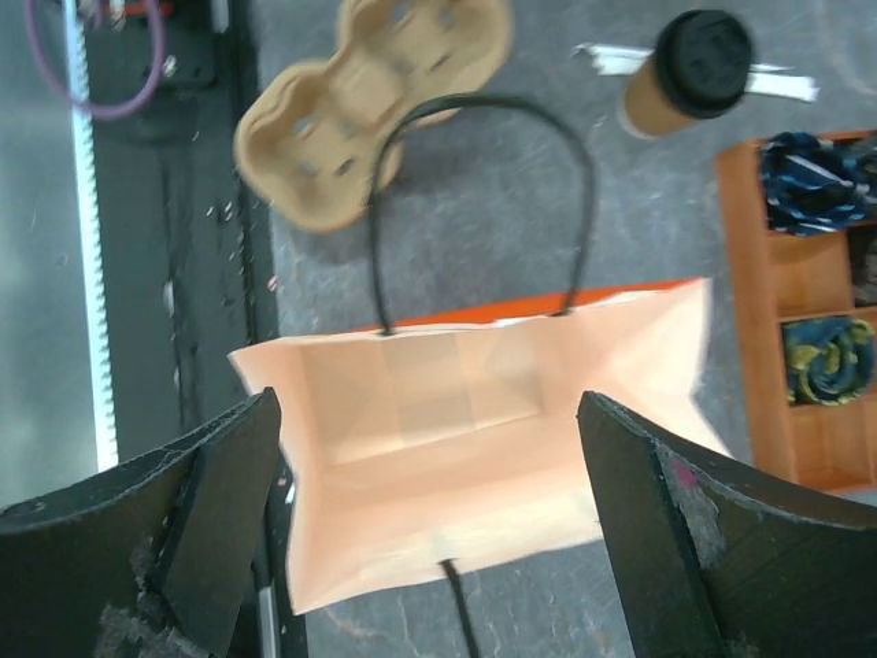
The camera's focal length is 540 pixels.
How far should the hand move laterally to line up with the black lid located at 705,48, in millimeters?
right: 221 mm
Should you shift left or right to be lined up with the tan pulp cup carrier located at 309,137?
left
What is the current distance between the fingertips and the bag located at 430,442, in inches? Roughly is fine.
approx. 14 in
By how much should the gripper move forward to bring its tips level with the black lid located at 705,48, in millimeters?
approx. 368 mm
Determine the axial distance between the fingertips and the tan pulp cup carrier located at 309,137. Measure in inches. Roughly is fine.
approx. 12 in
